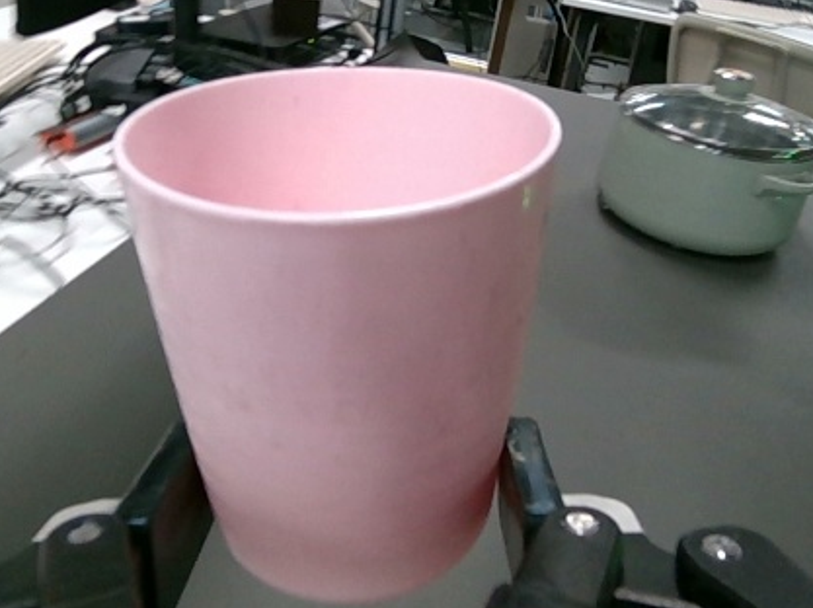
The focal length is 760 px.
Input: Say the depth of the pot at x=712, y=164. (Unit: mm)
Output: The distance from the camera to the pot at x=712, y=164 is 810 mm.
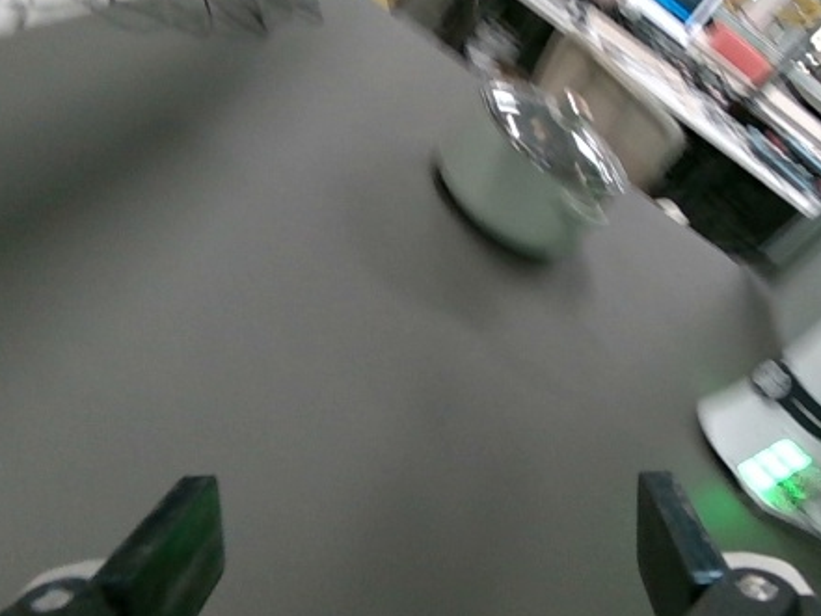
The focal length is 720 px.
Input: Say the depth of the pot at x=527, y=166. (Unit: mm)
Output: The distance from the camera to the pot at x=527, y=166 is 914 mm.
